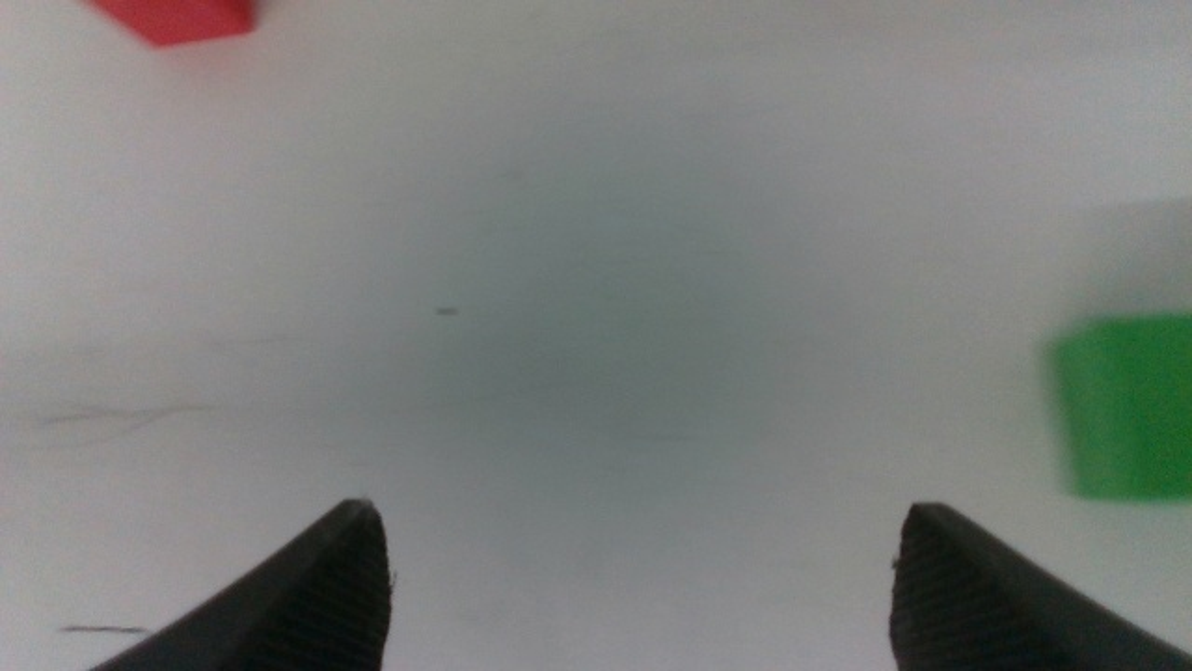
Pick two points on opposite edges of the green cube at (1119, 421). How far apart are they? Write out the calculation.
Actual size ≈ 5.2 cm
Edges: (1119, 314), (1119, 500)
Size in the image = 500 − 314 = 186 px
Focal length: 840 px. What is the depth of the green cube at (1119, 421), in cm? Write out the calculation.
Depth = focal length × actual size / size in the image = 840 × 5.2 / 186 = 23.5 cm
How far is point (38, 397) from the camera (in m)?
0.356
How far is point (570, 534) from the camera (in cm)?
29.9
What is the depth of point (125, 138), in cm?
37.2
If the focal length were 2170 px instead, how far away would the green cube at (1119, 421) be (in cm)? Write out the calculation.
Depth = focal length × actual size / size in the image = 2170 × 5.2 / 186 = 60.7 cm
